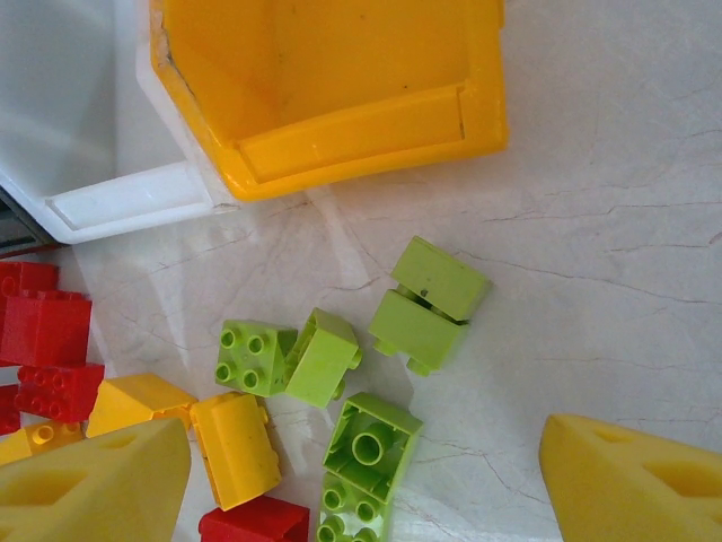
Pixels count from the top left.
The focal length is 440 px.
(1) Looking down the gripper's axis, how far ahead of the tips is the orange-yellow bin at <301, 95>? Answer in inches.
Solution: Only counting the approach direction, the orange-yellow bin at <301, 95> is forward of the fingertip plane by 6.9in.
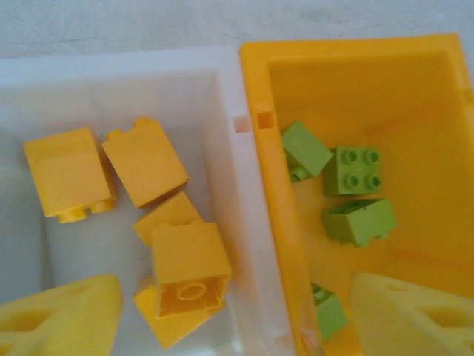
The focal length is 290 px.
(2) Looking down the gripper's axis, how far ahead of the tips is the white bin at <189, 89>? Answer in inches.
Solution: Only counting the approach direction, the white bin at <189, 89> is forward of the fingertip plane by 2.7in.
